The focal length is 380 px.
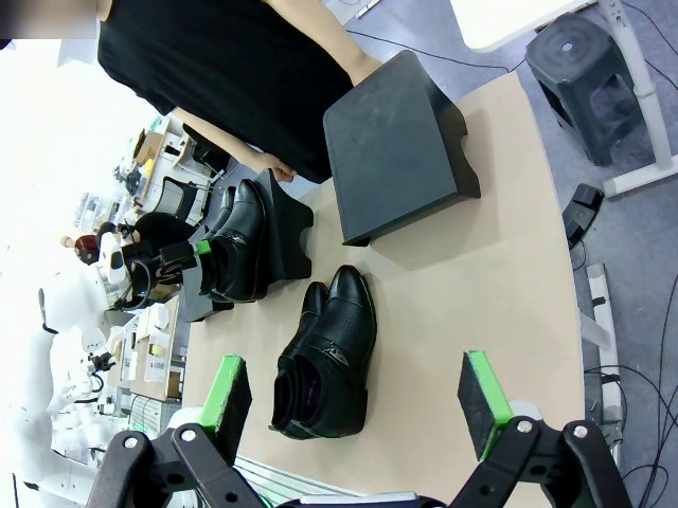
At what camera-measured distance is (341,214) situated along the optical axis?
23.91 inches

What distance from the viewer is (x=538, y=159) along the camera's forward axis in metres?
0.437

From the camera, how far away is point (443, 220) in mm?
538

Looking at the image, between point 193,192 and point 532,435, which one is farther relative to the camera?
point 193,192

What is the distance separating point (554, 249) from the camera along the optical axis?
39.3 cm

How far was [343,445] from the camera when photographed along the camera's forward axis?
22.09 inches

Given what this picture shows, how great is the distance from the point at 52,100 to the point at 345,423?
19.216ft

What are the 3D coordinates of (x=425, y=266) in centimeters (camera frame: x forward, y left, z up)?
(54.2, -12.3, -0.6)

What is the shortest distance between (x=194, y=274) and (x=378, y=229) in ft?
2.510

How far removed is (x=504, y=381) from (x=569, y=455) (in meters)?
0.350

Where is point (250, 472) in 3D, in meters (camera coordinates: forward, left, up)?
(0.744, 0.197, -0.464)

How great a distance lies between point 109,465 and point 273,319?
30.32 inches

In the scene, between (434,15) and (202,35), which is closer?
(202,35)

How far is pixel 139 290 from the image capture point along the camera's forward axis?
622 mm

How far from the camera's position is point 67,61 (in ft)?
13.498

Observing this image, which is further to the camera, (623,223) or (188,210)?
(188,210)

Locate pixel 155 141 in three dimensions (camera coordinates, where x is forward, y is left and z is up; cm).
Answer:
(556.6, 301.4, 197.9)

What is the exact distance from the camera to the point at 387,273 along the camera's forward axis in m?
0.600

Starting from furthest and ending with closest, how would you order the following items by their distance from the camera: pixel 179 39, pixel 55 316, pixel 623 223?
pixel 623 223 > pixel 179 39 > pixel 55 316

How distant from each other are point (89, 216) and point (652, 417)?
18.458 feet

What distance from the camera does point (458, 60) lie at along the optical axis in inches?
70.27

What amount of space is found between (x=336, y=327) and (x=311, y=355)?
5.9 centimetres

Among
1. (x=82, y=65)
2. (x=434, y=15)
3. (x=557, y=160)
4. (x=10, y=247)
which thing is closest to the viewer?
(x=557, y=160)
